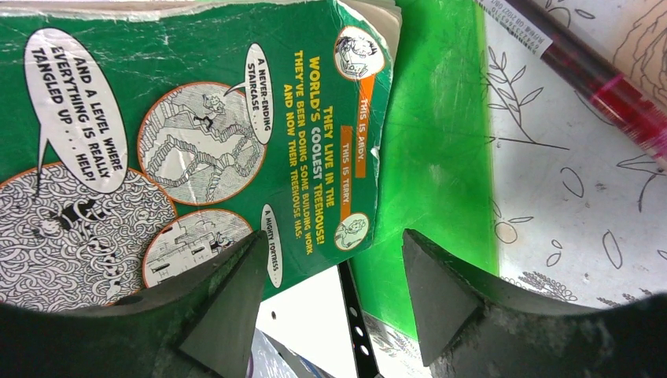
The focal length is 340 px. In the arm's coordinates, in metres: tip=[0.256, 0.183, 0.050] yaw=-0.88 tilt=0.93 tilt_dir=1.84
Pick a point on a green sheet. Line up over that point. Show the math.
Green sheet: at (436, 185)
Going straight down, the gripper lands at: (404, 199)
Error right in the image ≈ 0.017 m
Error up in the image ≈ 0.016 m
Image right, in the arm's axes = (cos(yaw), sin(yaw)) = (cos(-0.88), sin(-0.88)) = (0.637, -0.771)
Image up, in the arm's axes = (-sin(yaw), cos(yaw)) = (0.771, 0.637)
Move = error right × image right + error up × image up = 0.017 × (0.637, -0.771) + 0.016 × (0.771, 0.637) = (0.023, -0.003) m
New position = tip + move = (0.256, 0.183) + (0.023, -0.003) = (0.279, 0.180) m
Distance to move = √(0.023² + (-0.003)²) = 0.023 m
Lined up before moving (within 0.02 m)? 0.023 ≥ 0.02, so no
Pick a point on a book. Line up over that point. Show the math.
Book: at (193, 110)
Going straight down, the gripper lands at: (404, 199)
Error right in the image ≈ -0.016 m
Error up in the image ≈ 0.060 m
Image right, in the arm's axes = (cos(yaw), sin(yaw)) = (cos(-0.88), sin(-0.88)) = (0.637, -0.771)
Image up, in the arm's axes = (-sin(yaw), cos(yaw)) = (0.771, 0.637)
Move = error right × image right + error up × image up = -0.016 × (0.637, -0.771) + 0.060 × (0.771, 0.637) = (0.036, 0.051) m
New position = tip + move = (0.256, 0.183) + (0.036, 0.051) = (0.292, 0.234) m
Distance to move = √(0.036² + 0.051²) = 0.062 m
Lined up before moving (within 0.02 m)? 0.062 ≥ 0.02, so no
